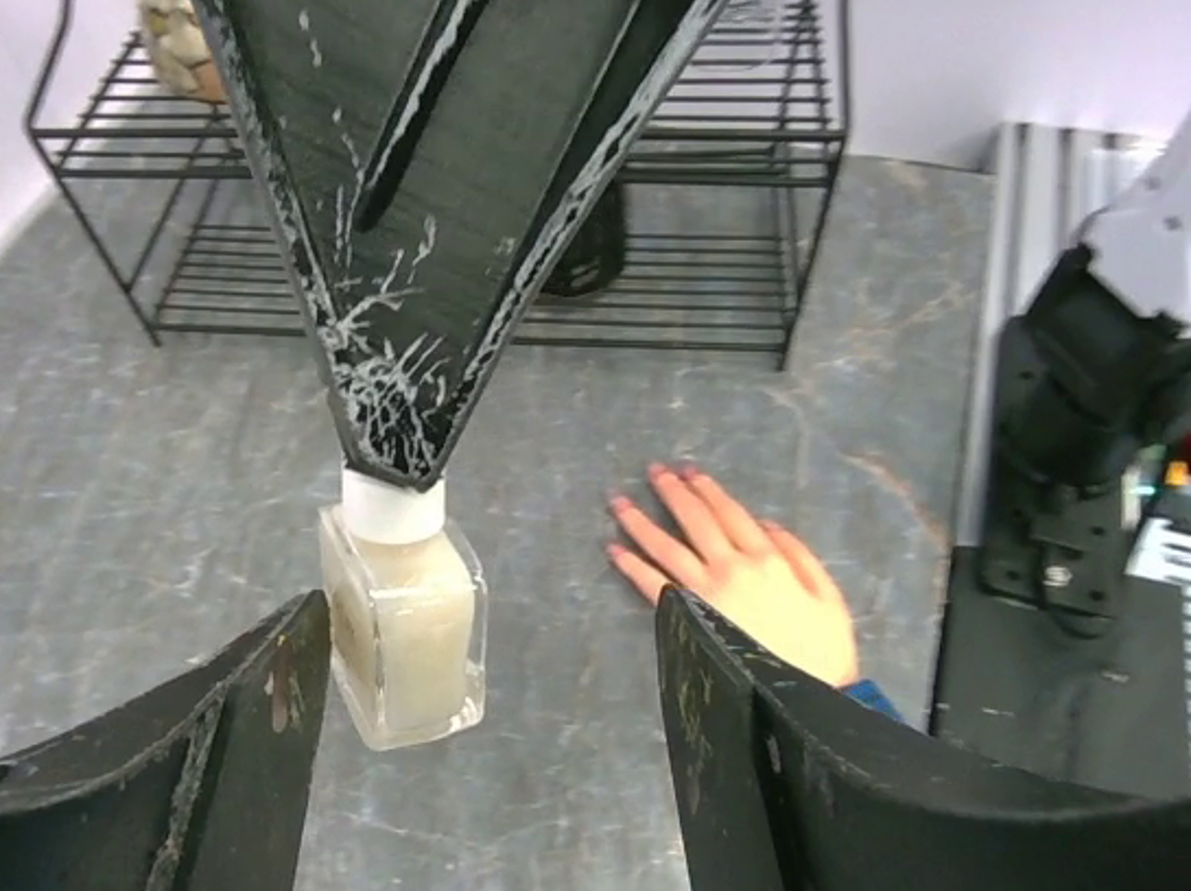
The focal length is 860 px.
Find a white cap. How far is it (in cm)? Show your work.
Position in the image: (387, 514)
Edges: (341, 503), (445, 515)
Size in pixels = √((445 − 341)² + (515 − 503)²) = 105 px
Real size ≈ 1.6 cm
Depth = focal length × real size ÷ size in pixels = 860 × 1.6 ÷ 105 = 13.1 cm
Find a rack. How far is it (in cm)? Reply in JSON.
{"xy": [737, 158], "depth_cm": 62.5}
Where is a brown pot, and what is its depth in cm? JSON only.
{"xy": [173, 38], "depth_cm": 47.6}
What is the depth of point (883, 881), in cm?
6.6
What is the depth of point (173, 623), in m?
0.484
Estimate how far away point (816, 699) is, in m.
0.095
